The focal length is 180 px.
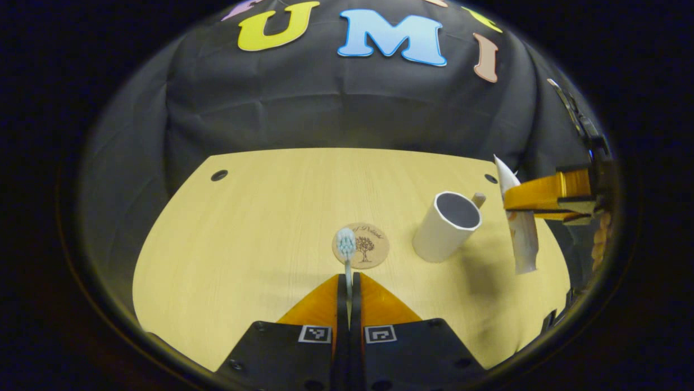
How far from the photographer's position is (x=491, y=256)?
0.283m

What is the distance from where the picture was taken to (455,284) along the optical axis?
242 millimetres

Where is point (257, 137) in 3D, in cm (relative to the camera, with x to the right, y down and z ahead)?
(-36.1, -26.9, 63.2)

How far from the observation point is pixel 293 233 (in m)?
0.327

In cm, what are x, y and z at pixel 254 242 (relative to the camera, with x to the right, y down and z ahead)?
(-17.7, 10.0, 30.0)

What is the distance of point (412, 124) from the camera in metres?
0.627

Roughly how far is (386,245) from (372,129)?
516 millimetres

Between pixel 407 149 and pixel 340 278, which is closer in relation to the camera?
pixel 340 278

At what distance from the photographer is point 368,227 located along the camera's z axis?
0.344 m

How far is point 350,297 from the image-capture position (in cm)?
10.0

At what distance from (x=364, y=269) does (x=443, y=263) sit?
15.3cm

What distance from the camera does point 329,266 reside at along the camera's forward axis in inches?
10.89

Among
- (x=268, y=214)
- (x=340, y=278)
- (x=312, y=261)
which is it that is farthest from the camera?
(x=268, y=214)

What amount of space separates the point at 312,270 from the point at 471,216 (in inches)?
11.14

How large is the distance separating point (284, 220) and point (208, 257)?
0.621 feet

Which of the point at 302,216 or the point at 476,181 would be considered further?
the point at 476,181

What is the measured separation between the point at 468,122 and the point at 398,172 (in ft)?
1.589

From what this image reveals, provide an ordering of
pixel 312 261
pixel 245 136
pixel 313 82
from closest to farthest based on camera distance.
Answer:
pixel 312 261
pixel 313 82
pixel 245 136

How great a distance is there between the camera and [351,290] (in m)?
0.110

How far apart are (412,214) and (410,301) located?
21.9 cm

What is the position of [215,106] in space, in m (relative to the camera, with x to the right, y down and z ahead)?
(-0.543, -0.427, 0.505)

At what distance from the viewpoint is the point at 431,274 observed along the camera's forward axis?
265mm

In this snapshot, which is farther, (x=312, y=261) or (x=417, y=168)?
(x=417, y=168)
